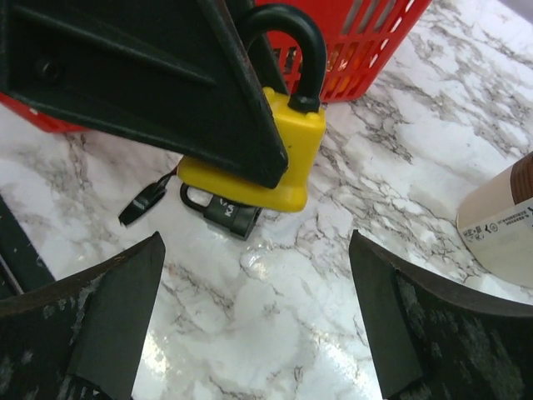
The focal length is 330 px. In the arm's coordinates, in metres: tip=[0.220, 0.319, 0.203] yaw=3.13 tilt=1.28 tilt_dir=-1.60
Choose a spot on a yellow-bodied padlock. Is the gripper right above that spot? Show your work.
Yellow-bodied padlock: at (298, 114)
Going straight down, the gripper lands at: (252, 298)
Offset right in the picture ≈ 0.013 m
Offset up in the picture ≈ 0.024 m
Picture right, in the arm's axes = (cos(yaw), sin(yaw)) = (cos(3.13), sin(3.13)) = (-1.000, 0.012)
Picture up, in the arm's axes = (-sin(yaw), cos(yaw)) = (-0.012, -1.000)
Move = offset right × picture right + offset up × picture up = 0.013 × (-1.000, 0.012) + 0.024 × (-0.012, -1.000) = (-0.013, -0.024) m
New position = tip + move = (0.220, 0.319) + (-0.013, -0.024) = (0.207, 0.295) m
Length of the move = √((-0.013)² + (-0.024)²) = 0.027 m
Lined up (within 0.02 m)? 0.027 ≥ 0.02, so no
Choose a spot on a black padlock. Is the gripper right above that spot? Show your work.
Black padlock: at (237, 217)
Going straight down, the gripper lands at: (252, 298)
Offset right in the picture ≈ -0.014 m
Offset up in the picture ≈ 0.073 m
Picture right, in the arm's axes = (cos(yaw), sin(yaw)) = (cos(3.13), sin(3.13)) = (-1.000, 0.012)
Picture up, in the arm's axes = (-sin(yaw), cos(yaw)) = (-0.012, -1.000)
Move = offset right × picture right + offset up × picture up = -0.014 × (-1.000, 0.012) + 0.073 × (-0.012, -1.000) = (0.013, -0.073) m
New position = tip + move = (0.220, 0.319) + (0.013, -0.073) = (0.233, 0.246) m
Length of the move = √(0.013² + (-0.073)²) = 0.074 m
Lined up (within 0.02 m)? 0.074 ≥ 0.02, so no
